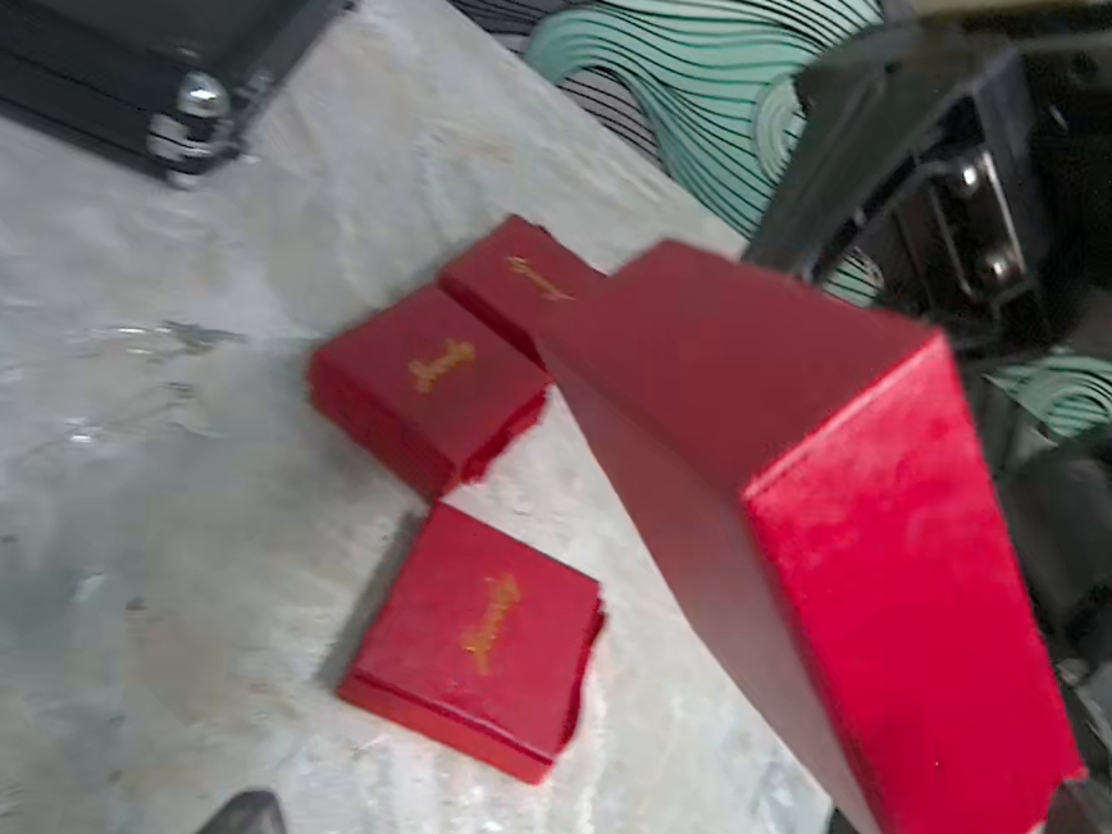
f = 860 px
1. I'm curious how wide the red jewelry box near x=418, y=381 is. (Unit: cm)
8.8cm
